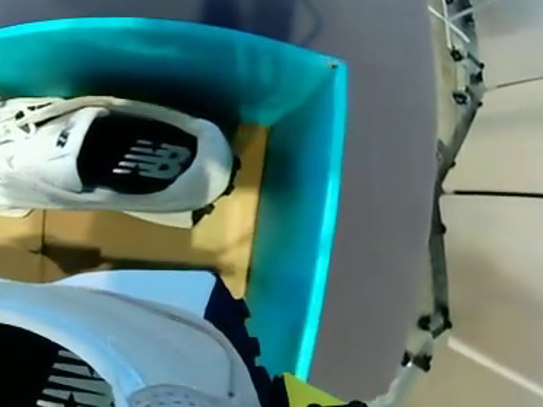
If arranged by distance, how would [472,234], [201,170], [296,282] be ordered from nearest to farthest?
[201,170] → [296,282] → [472,234]

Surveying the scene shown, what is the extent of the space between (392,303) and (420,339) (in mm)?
1249

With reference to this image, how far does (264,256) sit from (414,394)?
1.595 metres

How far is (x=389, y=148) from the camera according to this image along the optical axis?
14.04 inches

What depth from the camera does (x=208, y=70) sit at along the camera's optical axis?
0.196 meters

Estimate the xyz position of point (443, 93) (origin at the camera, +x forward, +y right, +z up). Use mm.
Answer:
(1410, 923, 632)

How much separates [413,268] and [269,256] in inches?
8.88

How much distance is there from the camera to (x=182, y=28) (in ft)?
0.489

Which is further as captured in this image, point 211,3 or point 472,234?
point 472,234

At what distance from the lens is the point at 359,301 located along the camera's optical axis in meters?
0.341

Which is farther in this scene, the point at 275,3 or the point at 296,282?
the point at 275,3

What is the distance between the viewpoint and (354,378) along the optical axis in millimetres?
341

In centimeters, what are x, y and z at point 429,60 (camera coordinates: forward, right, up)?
(38.7, 23.6, 22.7)

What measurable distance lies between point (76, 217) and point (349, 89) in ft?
1.061

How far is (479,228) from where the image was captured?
1031mm

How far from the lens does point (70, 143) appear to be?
14.8 cm

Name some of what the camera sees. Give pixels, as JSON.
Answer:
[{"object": "white cloth shoe", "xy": [145, 380]}]

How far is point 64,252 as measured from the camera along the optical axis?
243 mm
